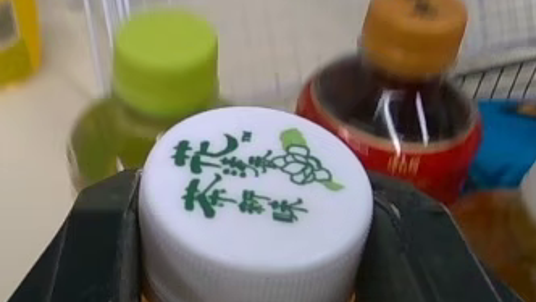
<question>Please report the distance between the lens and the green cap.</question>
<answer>I'd estimate 17.2 centimeters.</answer>
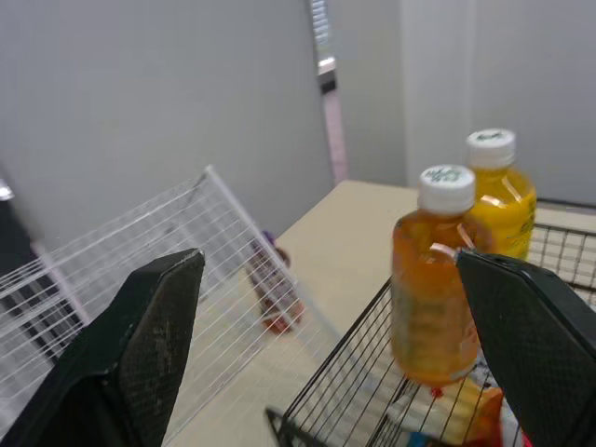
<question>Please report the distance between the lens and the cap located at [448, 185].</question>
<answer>I'd estimate 19.8 centimeters.</answer>
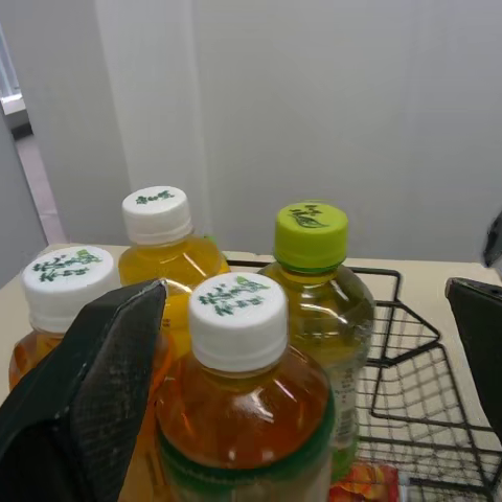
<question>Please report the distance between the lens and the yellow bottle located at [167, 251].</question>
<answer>I'd estimate 18.8 centimeters.</answer>
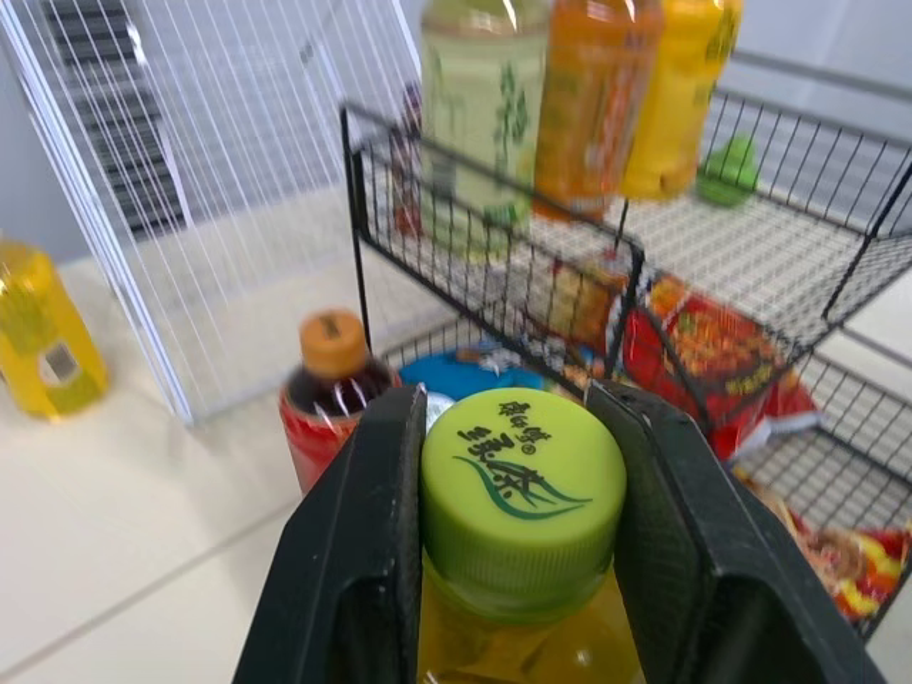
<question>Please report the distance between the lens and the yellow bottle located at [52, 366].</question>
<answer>I'd estimate 38.6 centimeters.</answer>
